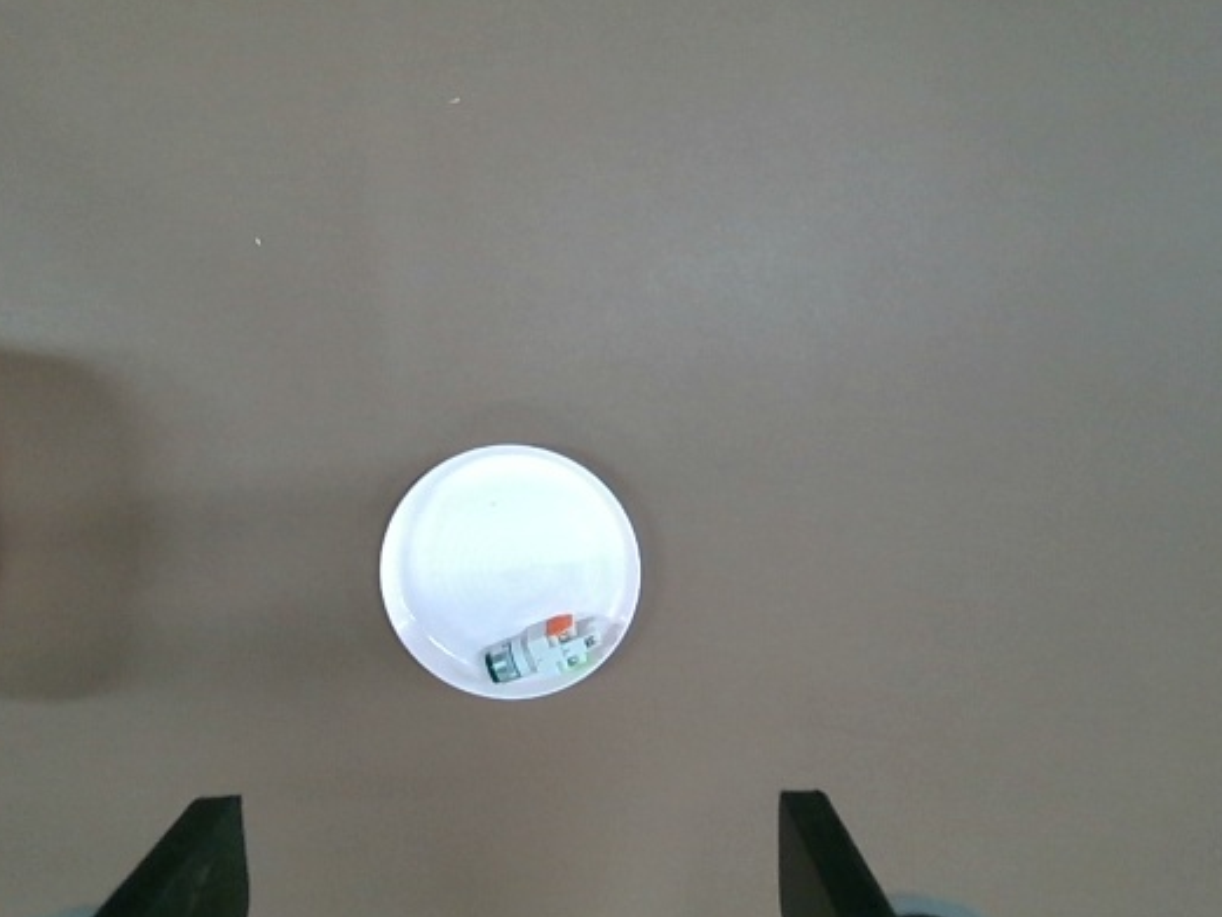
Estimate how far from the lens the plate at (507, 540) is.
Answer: Looks like 65.6 centimetres.
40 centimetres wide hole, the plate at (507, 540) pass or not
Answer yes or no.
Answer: yes
